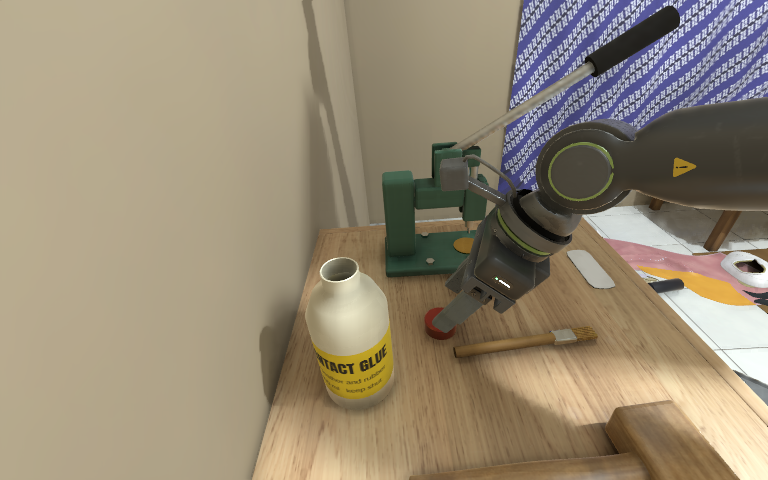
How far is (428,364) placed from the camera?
0.39 meters

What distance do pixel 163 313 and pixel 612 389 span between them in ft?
1.37

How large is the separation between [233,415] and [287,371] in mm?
111

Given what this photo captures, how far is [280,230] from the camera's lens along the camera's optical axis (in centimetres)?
43.3

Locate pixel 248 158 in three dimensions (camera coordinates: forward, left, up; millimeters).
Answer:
(350, 143, 86)

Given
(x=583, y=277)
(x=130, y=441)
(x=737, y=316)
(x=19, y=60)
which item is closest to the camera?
(x=19, y=60)

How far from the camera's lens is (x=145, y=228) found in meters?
0.20

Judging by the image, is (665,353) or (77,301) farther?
(665,353)

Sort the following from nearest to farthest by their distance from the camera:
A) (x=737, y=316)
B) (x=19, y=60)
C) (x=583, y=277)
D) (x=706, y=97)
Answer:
1. (x=19, y=60)
2. (x=583, y=277)
3. (x=737, y=316)
4. (x=706, y=97)

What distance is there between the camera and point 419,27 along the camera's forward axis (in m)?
1.45

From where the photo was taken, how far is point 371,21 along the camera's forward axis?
143.9 centimetres

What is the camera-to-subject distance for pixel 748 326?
4.047 feet

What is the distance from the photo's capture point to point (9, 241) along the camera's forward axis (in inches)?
5.05

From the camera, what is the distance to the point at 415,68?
5.069 feet

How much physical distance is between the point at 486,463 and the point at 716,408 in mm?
237

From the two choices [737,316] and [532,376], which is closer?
[532,376]

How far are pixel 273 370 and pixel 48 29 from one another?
1.101 feet

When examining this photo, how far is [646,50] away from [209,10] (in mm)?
1912

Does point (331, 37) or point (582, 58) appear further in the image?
point (582, 58)

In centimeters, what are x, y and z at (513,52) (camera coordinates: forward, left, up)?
(151.2, -58.9, 85.3)

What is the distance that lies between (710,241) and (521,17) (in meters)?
1.36

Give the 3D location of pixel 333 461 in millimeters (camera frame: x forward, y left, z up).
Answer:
(312, 47, -208)

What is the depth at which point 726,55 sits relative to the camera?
1.52 m
